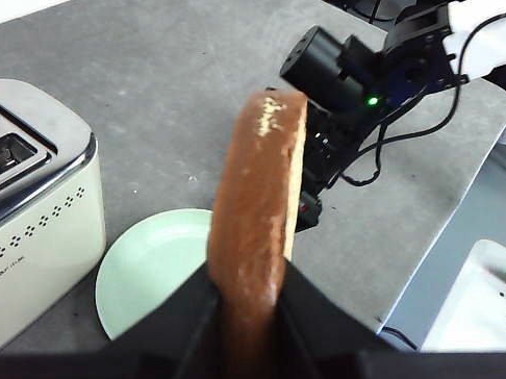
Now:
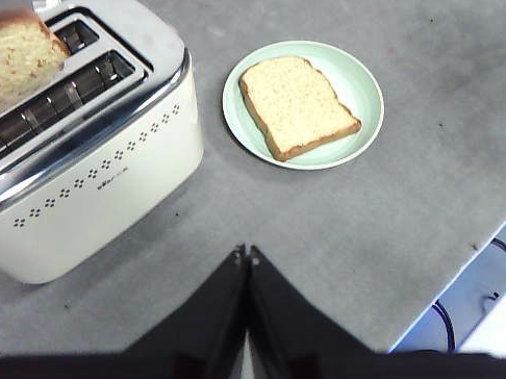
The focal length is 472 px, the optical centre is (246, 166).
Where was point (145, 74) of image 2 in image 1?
[47, 156]
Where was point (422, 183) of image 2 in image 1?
[324, 262]
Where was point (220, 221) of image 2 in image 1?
[125, 316]
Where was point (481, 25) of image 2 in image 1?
hidden
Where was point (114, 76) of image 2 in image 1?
[11, 162]
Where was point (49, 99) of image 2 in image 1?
out of view
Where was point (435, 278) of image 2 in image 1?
hidden
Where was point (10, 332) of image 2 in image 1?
out of view
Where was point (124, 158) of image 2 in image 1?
[21, 245]
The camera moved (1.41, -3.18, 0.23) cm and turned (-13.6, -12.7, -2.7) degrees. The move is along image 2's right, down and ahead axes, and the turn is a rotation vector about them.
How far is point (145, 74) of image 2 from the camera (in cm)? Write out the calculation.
In image 1: (47, 156)
Lens distortion: small
With the camera's turn undone = (47, 156) rotated by (13.6, 12.7, 2.7) degrees = (160, 38)
Parallax in y = 38 - 74 = -36 px
Pixels from centre = 38 - 166 = -128 px
Depth = (focal length · move down - pixels from centre · move ahead) / parallax = (472 · (-3.18) - (-128) · 0.23) / (-36) = (-1500.96 - (-29.44)) / (-36) = -1471.52 / (-36) = 40.9 cm
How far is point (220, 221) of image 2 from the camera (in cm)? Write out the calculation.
In image 1: (125, 316)
Lens distortion: small
With the camera's turn undone = (125, 316) rotated by (13.6, 12.7, 2.7) degrees = (232, 193)
Parallax in y = 193 - 221 = -28 px
Pixels from centre = 193 - 166 = 27 px
Depth = (focal length · move down - pixels from centre · move ahead) / parallax = (472 · (-3.18) - 27 · 0.23) / (-28) = (-1500.96 - 6.21) / (-28) = -1507.17 / (-28) = 53.8 cm
